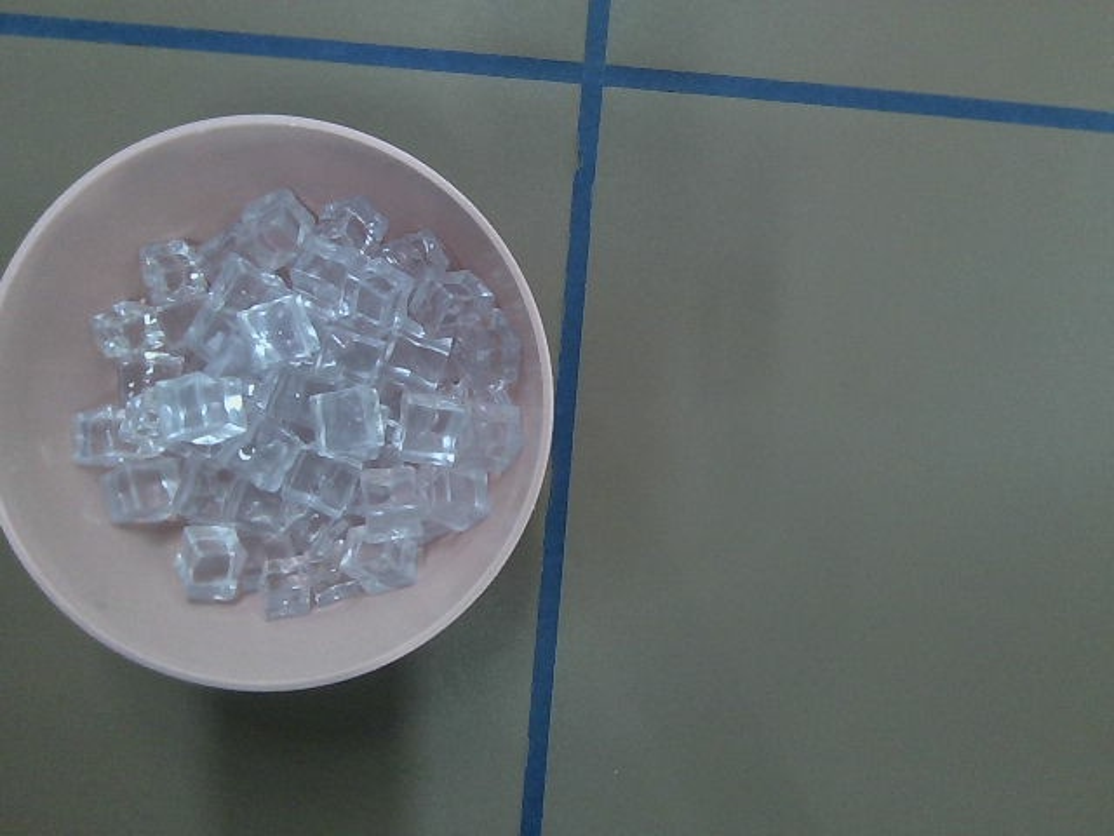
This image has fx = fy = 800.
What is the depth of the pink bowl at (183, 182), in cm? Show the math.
True span ≈ 20.0 cm
Opposite edges: (275, 115), (275, 688)
Span in the image = 688 − 115 = 573 px
Distance from the camera = focal length × true span ÷ span in the image = 800 × 20.0 ÷ 573 = 27.9 cm
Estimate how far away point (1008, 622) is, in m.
0.39
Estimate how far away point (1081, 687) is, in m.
0.39
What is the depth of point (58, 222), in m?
0.28
